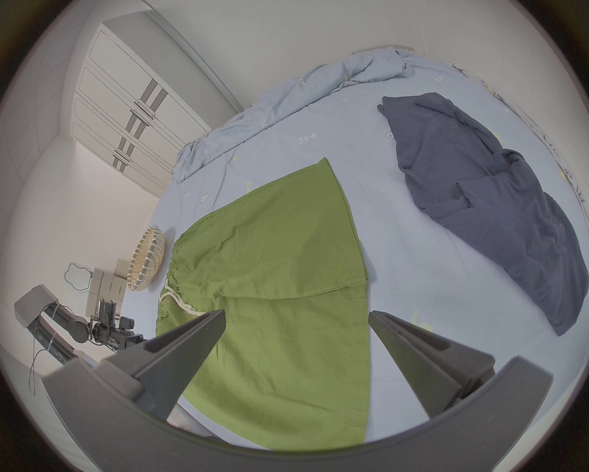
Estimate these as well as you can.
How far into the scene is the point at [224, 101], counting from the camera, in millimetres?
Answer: Roughly 1161 millimetres.
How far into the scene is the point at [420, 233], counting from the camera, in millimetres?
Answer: Roughly 176 millimetres.
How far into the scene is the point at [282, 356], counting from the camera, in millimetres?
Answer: Roughly 184 millimetres.
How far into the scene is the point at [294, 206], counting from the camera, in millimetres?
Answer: Roughly 287 millimetres.
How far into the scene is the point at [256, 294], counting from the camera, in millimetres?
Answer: Roughly 226 millimetres.
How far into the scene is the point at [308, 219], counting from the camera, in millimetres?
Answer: Roughly 258 millimetres.
